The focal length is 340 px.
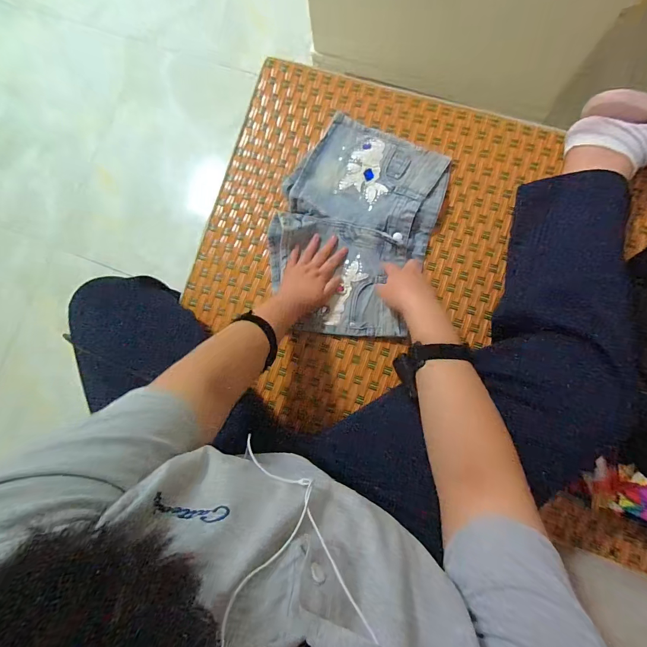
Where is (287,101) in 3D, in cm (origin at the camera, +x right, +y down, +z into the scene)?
(-7.2, -44.7, 69.1)

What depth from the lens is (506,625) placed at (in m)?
0.24

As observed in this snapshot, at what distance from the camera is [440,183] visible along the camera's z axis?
62.7cm

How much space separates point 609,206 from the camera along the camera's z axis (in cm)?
58.1

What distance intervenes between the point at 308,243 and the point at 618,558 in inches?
29.04

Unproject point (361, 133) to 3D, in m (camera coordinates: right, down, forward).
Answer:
(0.073, -0.362, 0.654)

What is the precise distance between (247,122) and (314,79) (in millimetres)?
158

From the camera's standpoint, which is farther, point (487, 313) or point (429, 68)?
point (429, 68)

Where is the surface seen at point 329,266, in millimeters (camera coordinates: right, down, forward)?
(11, -104, 627)

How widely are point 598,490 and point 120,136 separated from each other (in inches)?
73.81

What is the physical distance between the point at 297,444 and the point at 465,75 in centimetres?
112.0

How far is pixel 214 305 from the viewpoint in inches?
26.50

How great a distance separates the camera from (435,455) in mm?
419

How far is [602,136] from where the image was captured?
58.2 cm

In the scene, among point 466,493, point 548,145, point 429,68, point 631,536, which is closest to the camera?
point 466,493

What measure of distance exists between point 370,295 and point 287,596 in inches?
18.90

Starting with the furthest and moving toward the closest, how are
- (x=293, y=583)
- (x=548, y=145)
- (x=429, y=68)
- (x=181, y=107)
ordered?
(x=181, y=107) > (x=429, y=68) > (x=548, y=145) > (x=293, y=583)

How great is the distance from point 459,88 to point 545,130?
0.52 meters

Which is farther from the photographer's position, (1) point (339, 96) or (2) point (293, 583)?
(1) point (339, 96)

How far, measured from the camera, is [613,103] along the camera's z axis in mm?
583

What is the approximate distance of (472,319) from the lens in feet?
2.00

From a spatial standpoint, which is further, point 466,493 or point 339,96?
point 339,96

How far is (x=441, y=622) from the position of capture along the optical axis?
230 millimetres
